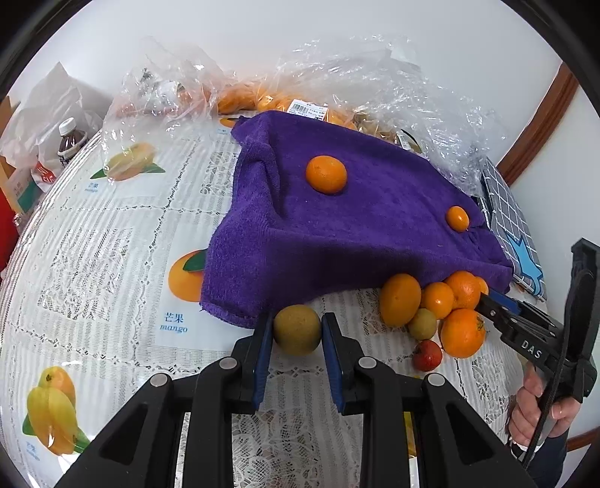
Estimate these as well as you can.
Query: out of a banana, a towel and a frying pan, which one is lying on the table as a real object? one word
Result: towel
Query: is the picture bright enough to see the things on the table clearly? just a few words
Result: yes, bright and clear
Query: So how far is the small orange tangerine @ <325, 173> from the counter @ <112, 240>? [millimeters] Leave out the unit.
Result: 190
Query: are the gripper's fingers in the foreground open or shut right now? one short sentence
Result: the gripper's fingers are open, with a gap between them.
